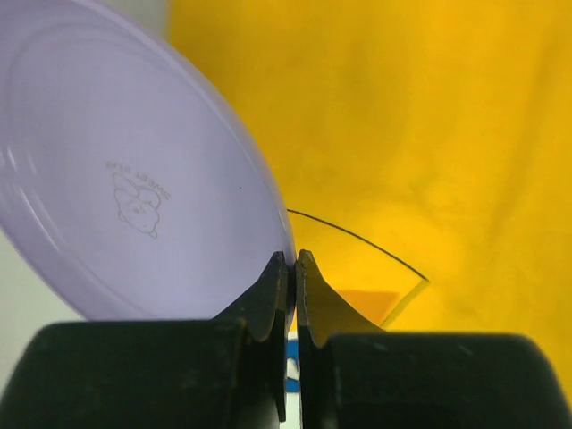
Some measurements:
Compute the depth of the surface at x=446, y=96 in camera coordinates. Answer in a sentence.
It's roughly 24.9 centimetres from the lens.
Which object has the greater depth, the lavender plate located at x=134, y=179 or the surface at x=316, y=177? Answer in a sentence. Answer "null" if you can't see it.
That would be the surface at x=316, y=177.
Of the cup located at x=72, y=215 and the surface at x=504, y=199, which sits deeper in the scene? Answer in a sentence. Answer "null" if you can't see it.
null
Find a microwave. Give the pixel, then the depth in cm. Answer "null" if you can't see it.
null
